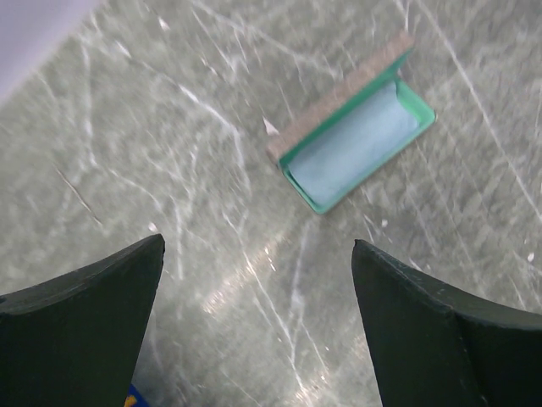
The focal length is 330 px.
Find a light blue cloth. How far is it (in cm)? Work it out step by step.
Pixel: (347, 152)
Edges: (302, 187), (404, 107)
Span in pixels = √((404 − 302)² + (187 − 107)²) = 130 px
Actual span ≈ 13.8 cm
Depth = focal length × actual span / span in pixels = 330 × 13.8 / 130 = 35.0 cm
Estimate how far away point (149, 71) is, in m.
0.406
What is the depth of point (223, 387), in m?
0.352
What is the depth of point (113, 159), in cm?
40.0
